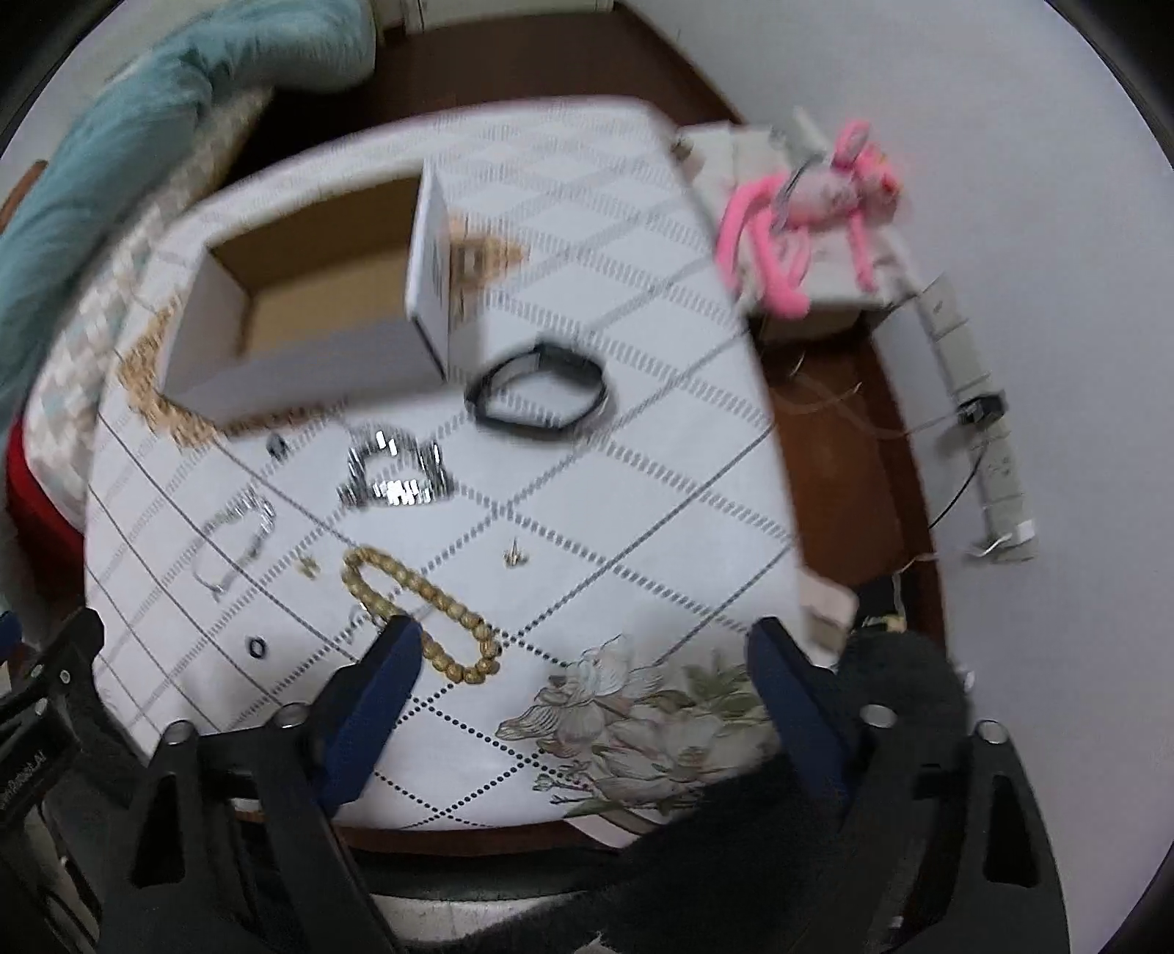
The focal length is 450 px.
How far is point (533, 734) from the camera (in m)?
0.211
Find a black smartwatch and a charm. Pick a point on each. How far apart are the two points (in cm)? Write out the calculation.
Black smartwatch: pixel (564, 362), depth ~ 23.1 cm
Charm: pixel (360, 492), depth ~ 23.2 cm
Gap in the image plane ~ 13.3 cm
Depth gap = 23.2 - 23.1 = 0.1 cm
Total distance = sqrt(gap in the image plane**2 + depth gap**2) = sqrt(13.3**2 + 0.1**2) = 13.3 cm
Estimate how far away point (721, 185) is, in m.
0.597
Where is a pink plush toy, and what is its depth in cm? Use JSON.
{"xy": [850, 190], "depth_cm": 49.6}
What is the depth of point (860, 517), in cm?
69.0
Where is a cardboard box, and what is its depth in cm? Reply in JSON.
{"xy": [323, 303], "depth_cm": 25.4}
